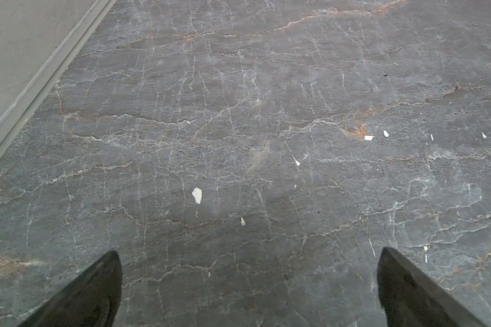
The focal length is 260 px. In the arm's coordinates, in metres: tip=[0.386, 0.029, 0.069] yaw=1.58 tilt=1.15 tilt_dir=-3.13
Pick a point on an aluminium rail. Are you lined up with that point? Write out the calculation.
Aluminium rail: pixel (1, 135)
Where the gripper would land if lowered straight down: (249, 299)
Error right in the image ≈ -0.234 m
Error up in the image ≈ 0.131 m
Image right, in the arm's axes = (cos(yaw), sin(yaw)) = (cos(1.58), sin(1.58)) = (-0.009, 1.000)
Image up, in the arm's axes = (-sin(yaw), cos(yaw)) = (-1.000, -0.009)
Move = error right × image right + error up × image up = -0.234 × (-0.009, 1.000) + 0.131 × (-1.000, -0.009) = (-0.129, -0.235) m
Goal = tip + move = (0.386, 0.029) + (-0.129, -0.235) = (0.257, -0.206) m
Length of the move = √((-0.129)² + (-0.235)²) = 0.268 m
Lined up (within 0.02 m)? 0.268 ≥ 0.02, so no
